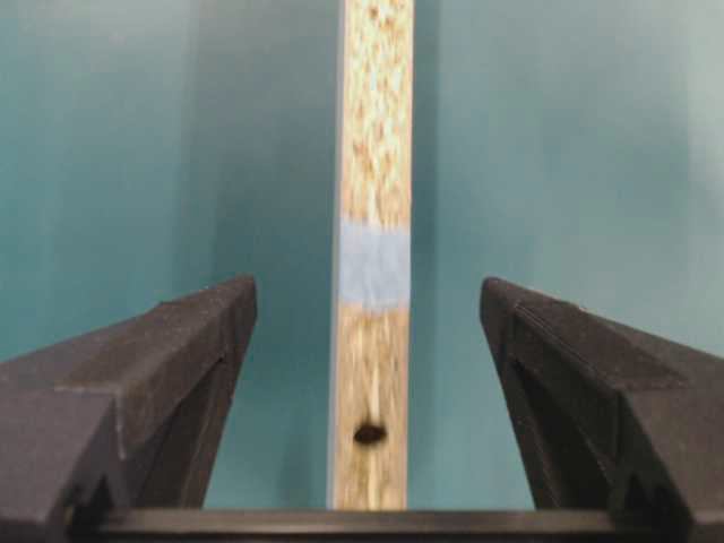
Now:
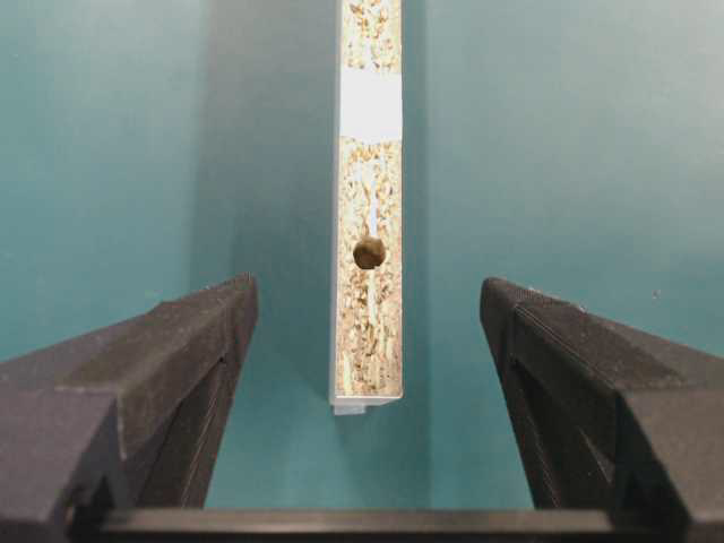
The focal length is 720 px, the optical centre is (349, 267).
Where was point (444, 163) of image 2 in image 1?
[453, 271]
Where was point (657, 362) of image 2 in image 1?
on the gripper
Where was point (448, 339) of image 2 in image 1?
[454, 469]
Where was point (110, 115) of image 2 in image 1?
[88, 219]
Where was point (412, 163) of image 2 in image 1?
[419, 272]
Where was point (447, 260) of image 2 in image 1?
[455, 382]
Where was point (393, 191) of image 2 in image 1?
[398, 367]
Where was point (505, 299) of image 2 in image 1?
on the gripper
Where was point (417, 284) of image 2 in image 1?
[423, 409]
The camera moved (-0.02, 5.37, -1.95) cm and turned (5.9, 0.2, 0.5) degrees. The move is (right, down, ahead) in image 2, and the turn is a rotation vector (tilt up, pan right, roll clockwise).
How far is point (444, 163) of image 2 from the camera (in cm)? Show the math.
Same point in image 1: (453, 271)
Lens distortion: small
With the camera's turn undone = (453, 271) rotated by (-5.9, -0.2, -0.5) degrees = (451, 345)
Disparity in y = 345 - 163 = 182 px
Pixels from centre = 345 - 267 = 78 px
Depth = (focal length * move down - pixels from centre * move ahead) / disparity = (720 * 5.37 - 78 * (-1.95)) / 182 = (3866.4 - (-152.1)) / 182 = 4018.5 / 182 = 22.1 cm
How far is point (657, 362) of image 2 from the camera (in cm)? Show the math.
Same point in image 1: it moves with the camera, so can't triangulate
Estimated depth ≈ 9.1 cm
